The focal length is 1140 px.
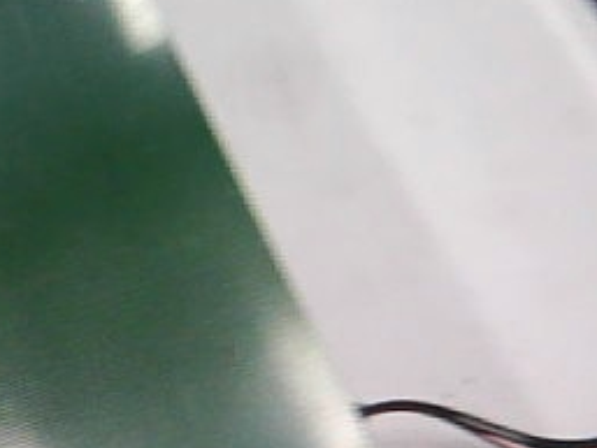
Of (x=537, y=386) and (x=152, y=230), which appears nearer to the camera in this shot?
(x=152, y=230)

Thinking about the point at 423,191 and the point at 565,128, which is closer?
the point at 423,191

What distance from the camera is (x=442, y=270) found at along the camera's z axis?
13.83 inches

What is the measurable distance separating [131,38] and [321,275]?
0.09m

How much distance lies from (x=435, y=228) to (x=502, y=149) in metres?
0.04

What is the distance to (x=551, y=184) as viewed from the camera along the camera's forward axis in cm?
37.8

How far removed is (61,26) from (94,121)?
1.37 inches

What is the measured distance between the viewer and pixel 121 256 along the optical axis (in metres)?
0.26

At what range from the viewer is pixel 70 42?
30.1 centimetres

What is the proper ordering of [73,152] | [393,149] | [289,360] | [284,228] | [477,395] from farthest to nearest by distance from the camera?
[393,149] → [284,228] → [477,395] → [73,152] → [289,360]

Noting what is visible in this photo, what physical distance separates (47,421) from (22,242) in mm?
47

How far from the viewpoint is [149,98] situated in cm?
29.2

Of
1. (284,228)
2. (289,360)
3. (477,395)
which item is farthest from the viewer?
(284,228)

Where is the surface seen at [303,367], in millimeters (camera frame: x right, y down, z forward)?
(1, 32, 249)

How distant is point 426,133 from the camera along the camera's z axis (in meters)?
0.39

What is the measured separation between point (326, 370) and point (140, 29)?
4.42 inches

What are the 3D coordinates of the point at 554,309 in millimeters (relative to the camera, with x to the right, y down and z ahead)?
(77, 26, 348)

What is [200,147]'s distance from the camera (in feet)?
0.93

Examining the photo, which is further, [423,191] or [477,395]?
[423,191]

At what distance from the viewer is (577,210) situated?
14.65 inches

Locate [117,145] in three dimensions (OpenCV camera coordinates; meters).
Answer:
(-0.045, -0.020, 0.282)

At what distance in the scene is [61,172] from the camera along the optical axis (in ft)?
0.91

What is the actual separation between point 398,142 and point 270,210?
53mm
